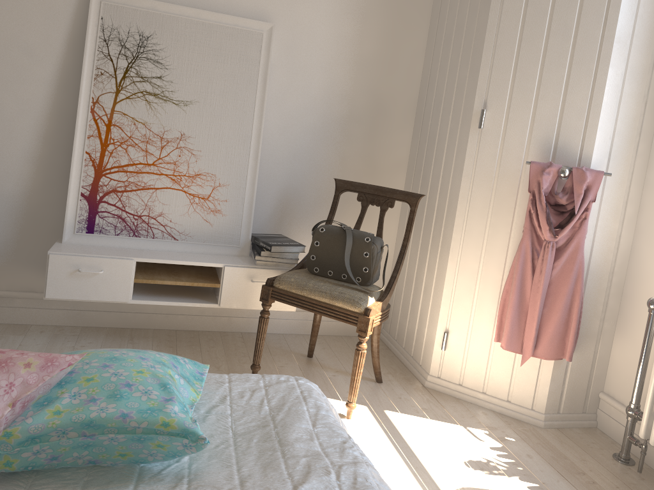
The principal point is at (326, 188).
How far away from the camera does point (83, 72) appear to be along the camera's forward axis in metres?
2.56

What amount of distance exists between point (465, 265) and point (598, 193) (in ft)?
2.07

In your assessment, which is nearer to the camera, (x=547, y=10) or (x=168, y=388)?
(x=168, y=388)

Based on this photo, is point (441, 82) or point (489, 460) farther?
point (441, 82)

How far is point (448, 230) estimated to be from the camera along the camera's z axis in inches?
103

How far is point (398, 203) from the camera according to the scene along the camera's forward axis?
3151 mm

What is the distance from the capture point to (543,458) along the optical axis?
2.15 m

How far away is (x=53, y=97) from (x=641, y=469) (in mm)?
2916

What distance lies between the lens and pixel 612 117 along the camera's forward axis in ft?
7.54

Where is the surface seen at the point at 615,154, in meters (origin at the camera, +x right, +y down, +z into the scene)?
(1.19, -0.14, 2.33)

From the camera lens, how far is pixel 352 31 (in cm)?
295

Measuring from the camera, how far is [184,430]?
2.99ft

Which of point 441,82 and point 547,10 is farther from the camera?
point 441,82

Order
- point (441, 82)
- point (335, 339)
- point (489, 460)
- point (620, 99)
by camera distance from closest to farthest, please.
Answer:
point (489, 460)
point (620, 99)
point (441, 82)
point (335, 339)

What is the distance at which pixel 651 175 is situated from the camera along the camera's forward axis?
2.35 metres

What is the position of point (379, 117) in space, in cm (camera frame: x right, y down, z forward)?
(28, -38, 305)

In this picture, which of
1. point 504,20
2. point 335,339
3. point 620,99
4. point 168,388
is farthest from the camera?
point 335,339

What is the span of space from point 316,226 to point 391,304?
34.5 inches

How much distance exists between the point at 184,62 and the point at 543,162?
5.56 ft

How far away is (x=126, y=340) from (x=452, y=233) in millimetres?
1615

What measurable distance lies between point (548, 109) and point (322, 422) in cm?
174

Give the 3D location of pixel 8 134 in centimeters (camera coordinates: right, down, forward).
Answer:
(-146, -24, 258)

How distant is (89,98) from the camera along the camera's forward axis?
2.58m
